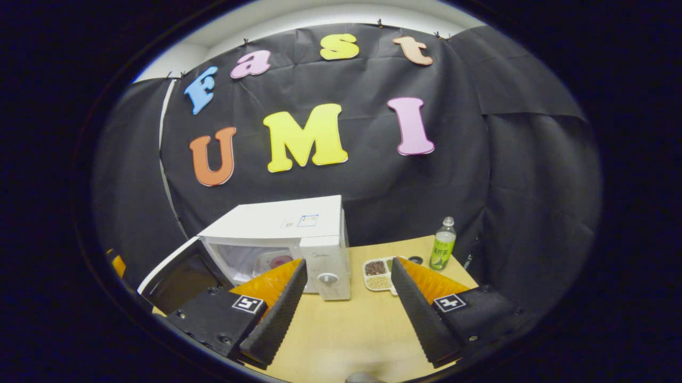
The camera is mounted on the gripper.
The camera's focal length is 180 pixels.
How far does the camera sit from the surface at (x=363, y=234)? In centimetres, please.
80.2 centimetres
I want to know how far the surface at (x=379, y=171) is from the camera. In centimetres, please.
70.5 centimetres
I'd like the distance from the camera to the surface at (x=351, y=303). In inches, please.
15.3 inches
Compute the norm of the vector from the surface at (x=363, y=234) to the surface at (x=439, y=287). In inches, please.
29.0 inches
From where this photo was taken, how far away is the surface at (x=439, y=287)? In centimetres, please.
8.1 centimetres
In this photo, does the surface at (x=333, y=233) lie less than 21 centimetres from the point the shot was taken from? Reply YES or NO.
NO
